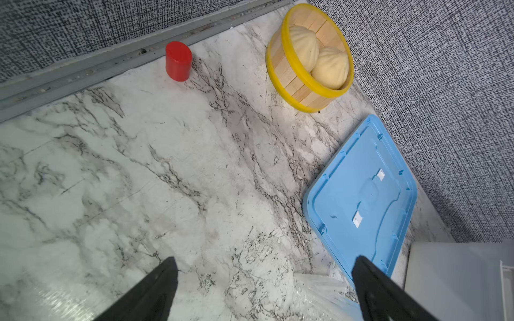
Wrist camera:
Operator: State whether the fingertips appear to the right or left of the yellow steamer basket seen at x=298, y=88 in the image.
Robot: left
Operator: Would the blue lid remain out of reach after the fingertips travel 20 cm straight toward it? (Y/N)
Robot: Y
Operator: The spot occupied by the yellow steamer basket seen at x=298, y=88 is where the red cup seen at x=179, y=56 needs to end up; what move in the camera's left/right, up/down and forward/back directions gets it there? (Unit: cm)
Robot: right 16.2 cm, down 0.3 cm and forward 8.8 cm
